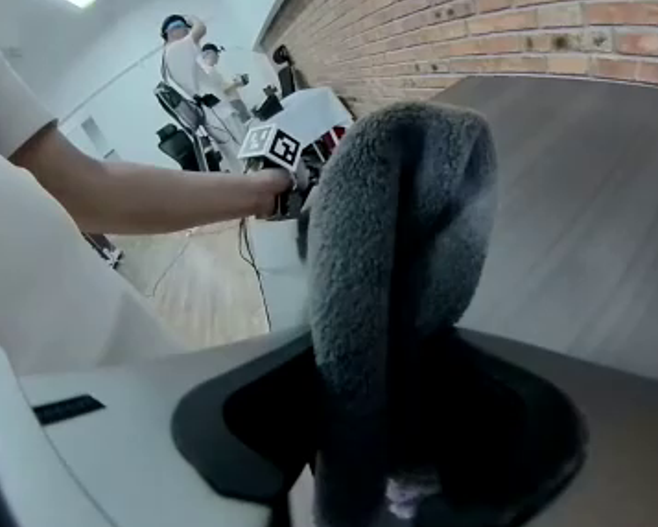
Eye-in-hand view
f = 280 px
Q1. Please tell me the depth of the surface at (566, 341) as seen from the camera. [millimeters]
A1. ~207 millimeters

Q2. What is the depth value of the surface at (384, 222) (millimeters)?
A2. ~70 millimeters

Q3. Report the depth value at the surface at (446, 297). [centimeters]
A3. ~8.3 centimeters

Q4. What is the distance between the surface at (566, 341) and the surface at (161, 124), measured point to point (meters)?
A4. ~4.531 meters

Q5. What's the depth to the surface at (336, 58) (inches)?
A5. ~57.6 inches

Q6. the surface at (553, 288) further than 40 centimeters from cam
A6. no

